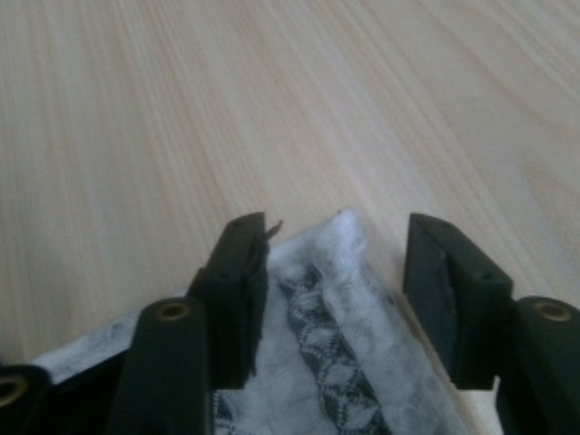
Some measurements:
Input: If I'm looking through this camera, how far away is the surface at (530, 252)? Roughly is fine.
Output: The z-distance from the camera to the surface at (530, 252) is 110 millimeters.
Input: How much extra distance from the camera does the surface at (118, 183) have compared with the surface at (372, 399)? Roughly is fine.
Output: The camera's distance to the surface at (118, 183) is greater than its distance to the surface at (372, 399) by 40 millimeters.
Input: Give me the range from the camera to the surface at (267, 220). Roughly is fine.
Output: From the viewpoint of this photo, the surface at (267, 220) is 122 millimeters away.
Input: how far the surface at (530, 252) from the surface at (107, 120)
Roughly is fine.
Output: Measured point to point, the surface at (530, 252) and the surface at (107, 120) are 145 millimeters apart.
